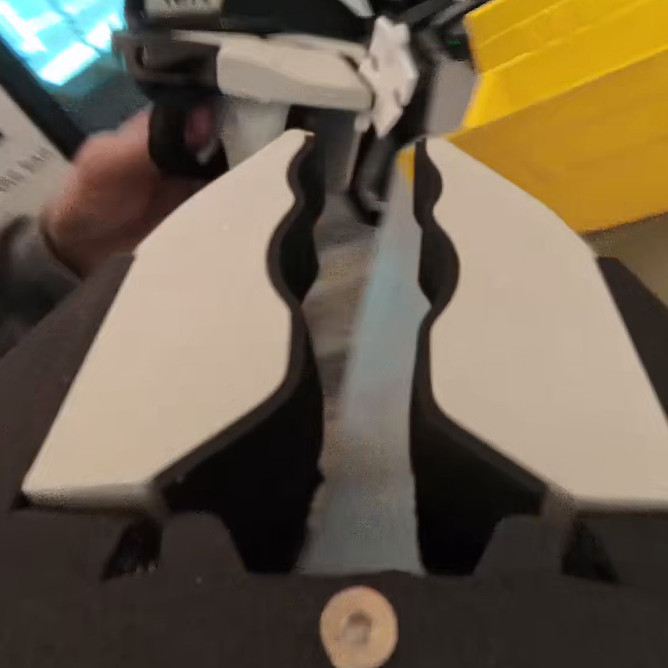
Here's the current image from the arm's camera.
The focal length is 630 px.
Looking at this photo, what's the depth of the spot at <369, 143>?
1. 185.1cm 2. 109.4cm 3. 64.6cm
2.
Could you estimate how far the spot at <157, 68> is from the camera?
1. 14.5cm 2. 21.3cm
2.
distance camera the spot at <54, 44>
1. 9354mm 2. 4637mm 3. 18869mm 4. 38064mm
2.
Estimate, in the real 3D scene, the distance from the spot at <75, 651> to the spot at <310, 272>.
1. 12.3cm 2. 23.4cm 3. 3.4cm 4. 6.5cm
4.
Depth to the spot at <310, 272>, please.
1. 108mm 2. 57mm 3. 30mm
1.
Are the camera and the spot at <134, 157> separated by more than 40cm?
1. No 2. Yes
1.
